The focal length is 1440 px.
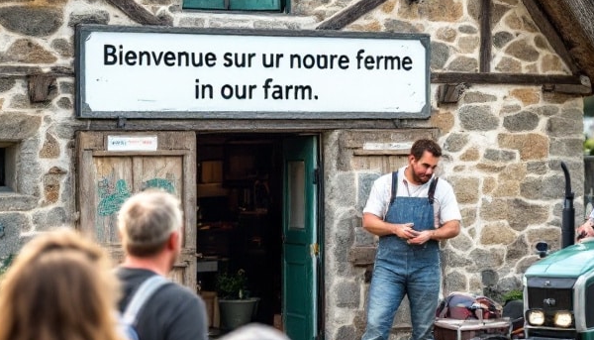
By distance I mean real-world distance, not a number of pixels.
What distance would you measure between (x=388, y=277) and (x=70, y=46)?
9.11ft

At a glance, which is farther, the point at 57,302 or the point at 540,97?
the point at 540,97

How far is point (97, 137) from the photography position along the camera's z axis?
9.98m

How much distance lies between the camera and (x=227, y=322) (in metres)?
12.7

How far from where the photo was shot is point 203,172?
14.1 meters

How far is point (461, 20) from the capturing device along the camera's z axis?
11.5m

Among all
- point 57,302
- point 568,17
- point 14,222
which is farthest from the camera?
point 568,17

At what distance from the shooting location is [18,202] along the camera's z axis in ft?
32.1

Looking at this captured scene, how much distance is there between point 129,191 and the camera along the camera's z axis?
10.1 m

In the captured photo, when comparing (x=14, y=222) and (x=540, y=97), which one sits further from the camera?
(x=540, y=97)

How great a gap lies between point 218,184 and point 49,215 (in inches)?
170

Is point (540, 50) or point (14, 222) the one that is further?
point (540, 50)

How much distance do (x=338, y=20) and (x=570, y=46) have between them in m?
2.16

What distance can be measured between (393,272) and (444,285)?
4.45 feet

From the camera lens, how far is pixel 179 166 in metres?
10.3

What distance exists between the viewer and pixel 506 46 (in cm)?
1173

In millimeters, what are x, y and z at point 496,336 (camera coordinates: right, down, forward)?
(1187, 990, 8578)

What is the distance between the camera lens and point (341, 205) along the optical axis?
36.2 feet

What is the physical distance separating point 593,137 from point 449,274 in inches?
1786

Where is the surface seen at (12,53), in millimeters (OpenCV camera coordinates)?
(-1935, -794, 9755)

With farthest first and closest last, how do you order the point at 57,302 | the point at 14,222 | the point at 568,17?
the point at 568,17
the point at 14,222
the point at 57,302

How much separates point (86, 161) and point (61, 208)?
0.37m

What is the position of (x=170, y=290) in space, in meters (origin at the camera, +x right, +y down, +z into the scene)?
(-0.37, 0.36, 4.24)
